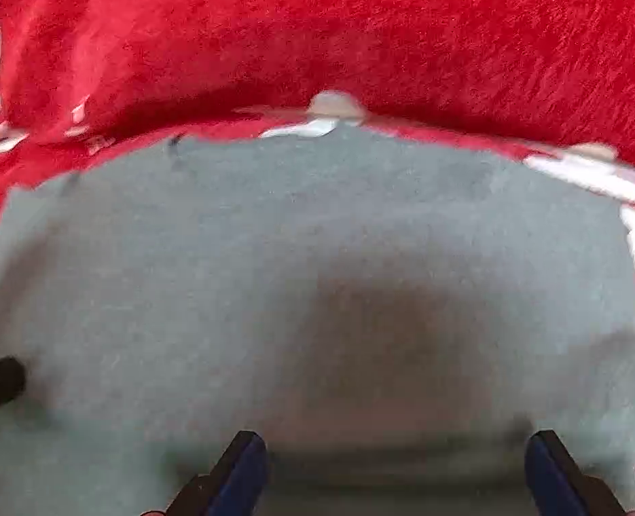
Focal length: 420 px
Along the camera's viewing axis, the surface at (571,178) is 24.6 cm out.
From the lens, the surface at (155,47) is about 27.7 cm away.
Seen from the camera, the surface at (223,248) lies at a depth of 20.0 cm.
The surface at (407,17) lies at a distance from the surface at (413,80) of about 4.7 cm.
